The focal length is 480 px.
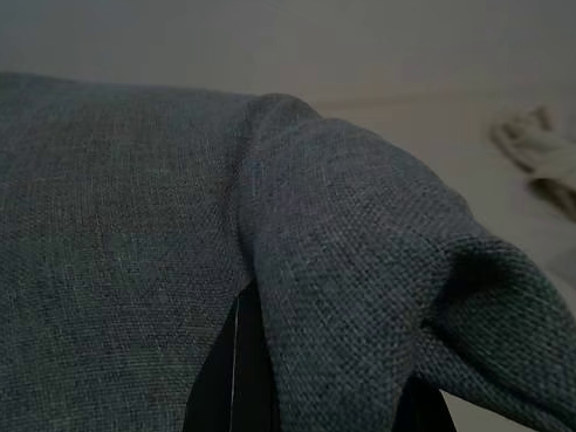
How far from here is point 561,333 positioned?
0.217ft

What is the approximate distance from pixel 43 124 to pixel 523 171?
0.690 meters

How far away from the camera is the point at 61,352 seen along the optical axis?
0.304 ft

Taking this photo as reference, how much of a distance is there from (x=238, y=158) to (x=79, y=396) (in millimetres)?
75

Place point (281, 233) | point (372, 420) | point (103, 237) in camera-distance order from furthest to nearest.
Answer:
point (103, 237)
point (281, 233)
point (372, 420)

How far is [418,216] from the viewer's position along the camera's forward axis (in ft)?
0.234

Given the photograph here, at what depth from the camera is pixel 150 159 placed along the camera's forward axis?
136mm

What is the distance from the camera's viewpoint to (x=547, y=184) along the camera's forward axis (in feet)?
2.091

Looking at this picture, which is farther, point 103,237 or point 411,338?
point 103,237

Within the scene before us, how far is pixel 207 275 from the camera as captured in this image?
111 mm

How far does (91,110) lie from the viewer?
152 mm

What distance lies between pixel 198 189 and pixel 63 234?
3.7 centimetres

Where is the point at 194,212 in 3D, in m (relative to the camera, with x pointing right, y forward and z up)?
(-0.025, 0.124, 0.001)

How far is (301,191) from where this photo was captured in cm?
9.0

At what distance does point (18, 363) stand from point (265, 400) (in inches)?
2.21

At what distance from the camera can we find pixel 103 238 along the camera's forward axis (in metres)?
0.113

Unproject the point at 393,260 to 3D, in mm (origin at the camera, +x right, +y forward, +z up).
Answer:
(14, 65, -6)

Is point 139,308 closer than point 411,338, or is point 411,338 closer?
point 411,338

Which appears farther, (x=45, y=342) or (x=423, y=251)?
(x=45, y=342)

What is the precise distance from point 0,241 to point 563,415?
0.382ft

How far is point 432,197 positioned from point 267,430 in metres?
0.044

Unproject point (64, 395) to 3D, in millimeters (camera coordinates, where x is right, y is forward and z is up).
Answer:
(-43, 88, -34)

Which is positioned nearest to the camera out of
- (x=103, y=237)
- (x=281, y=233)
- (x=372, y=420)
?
(x=372, y=420)
